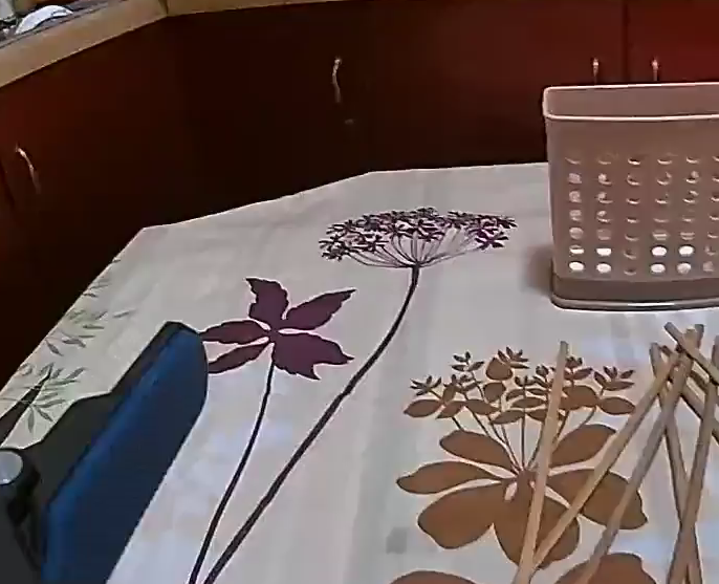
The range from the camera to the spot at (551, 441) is 34.9 centimeters.
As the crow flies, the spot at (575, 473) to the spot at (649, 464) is 4.0 centimeters.
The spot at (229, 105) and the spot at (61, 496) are 100.0 centimeters apart.
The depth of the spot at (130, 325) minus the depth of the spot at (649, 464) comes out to 19.7 centimeters.
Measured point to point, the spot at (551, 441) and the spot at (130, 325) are 34.4 centimeters apart.
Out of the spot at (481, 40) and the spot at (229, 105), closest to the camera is the spot at (481, 40).
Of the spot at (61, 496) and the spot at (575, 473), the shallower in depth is the spot at (61, 496).
